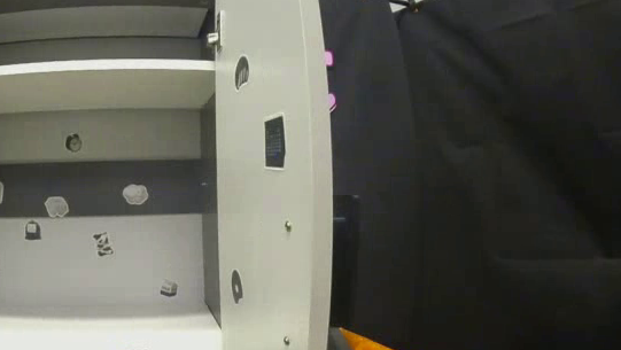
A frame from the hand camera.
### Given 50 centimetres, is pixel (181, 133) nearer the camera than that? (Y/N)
N

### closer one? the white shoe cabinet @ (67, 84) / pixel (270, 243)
The nearer one is pixel (270, 243).

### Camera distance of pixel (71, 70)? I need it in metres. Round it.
Pixel (71, 70) sits about 0.37 metres away.

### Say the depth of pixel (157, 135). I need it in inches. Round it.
Somewhere near 27 inches.

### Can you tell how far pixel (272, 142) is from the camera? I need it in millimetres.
Pixel (272, 142) sits about 284 millimetres away.

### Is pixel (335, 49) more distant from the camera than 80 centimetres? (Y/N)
Y

